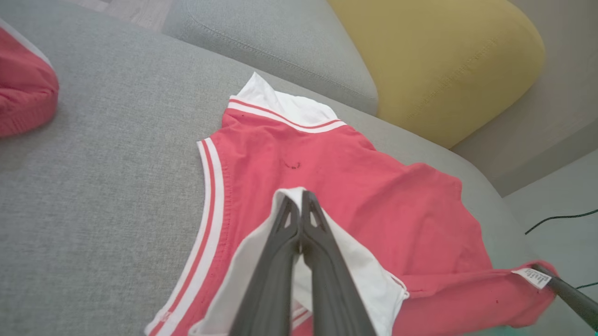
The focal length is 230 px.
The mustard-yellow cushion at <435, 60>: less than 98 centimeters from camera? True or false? True
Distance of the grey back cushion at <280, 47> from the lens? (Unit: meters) It's 0.495 meters away.
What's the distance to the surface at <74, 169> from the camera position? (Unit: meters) Around 0.149 meters.
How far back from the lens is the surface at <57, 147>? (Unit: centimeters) Roughly 15.1 centimeters.
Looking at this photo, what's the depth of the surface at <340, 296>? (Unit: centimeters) The camera is 6.0 centimeters from the surface at <340, 296>.
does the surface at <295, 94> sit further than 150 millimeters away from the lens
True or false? True
